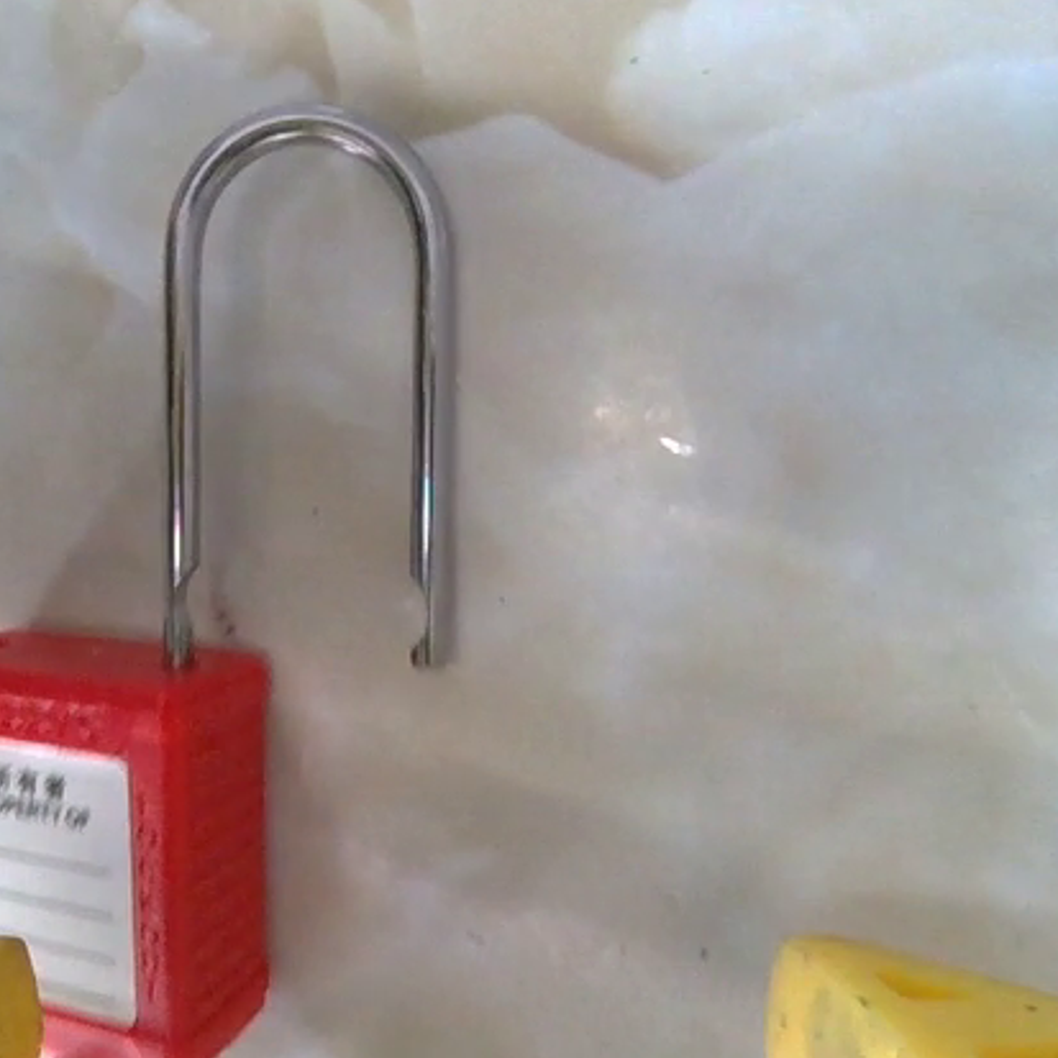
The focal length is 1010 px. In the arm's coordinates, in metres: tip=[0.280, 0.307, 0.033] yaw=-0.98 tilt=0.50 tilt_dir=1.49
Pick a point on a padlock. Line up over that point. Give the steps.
Padlock: pixel (83, 769)
Going straight down, the gripper lands at: (477, 895)
Offset right in the picture ≈ -0.037 m
Offset up in the picture ≈ 0.015 m
Picture right, in the arm's axes = (cos(yaw), sin(yaw)) = (cos(-0.98), sin(-0.98)) = (0.557, -0.830)
Picture up, in the arm's axes = (-sin(yaw), cos(yaw)) = (0.830, 0.557)
Move = offset right × picture right + offset up × picture up = -0.037 × (0.557, -0.830) + 0.015 × (0.830, 0.557) = (-0.008, 0.039) m
Target = tip + move = (0.280, 0.307) + (-0.008, 0.039) = (0.272, 0.346) m
Length of the move = √((-0.008)² + 0.039²) = 0.040 m
Already lined up (within 0.02 m)? 0.040 ≥ 0.02, so no
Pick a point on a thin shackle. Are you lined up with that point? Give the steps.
Thin shackle: pixel (295, 124)
Going straight down, the gripper lands at: (477, 895)
Offset right in the picture ≈ -0.020 m
Offset up in the picture ≈ 0.083 m
Picture right, in the arm's axes = (cos(yaw), sin(yaw)) = (cos(-0.98), sin(-0.98)) = (0.557, -0.830)
Picture up, in the arm's axes = (-sin(yaw), cos(yaw)) = (0.830, 0.557)
Move = offset right × picture right + offset up × picture up = -0.020 × (0.557, -0.830) + 0.083 × (0.830, 0.557) = (0.058, 0.063) m
Target = tip + move = (0.280, 0.307) + (0.058, 0.063) = (0.338, 0.370) m
Length of the move = √(0.058² + 0.063²) = 0.086 m
Lined up (within 0.02 m)? 0.086 ≥ 0.02, so no
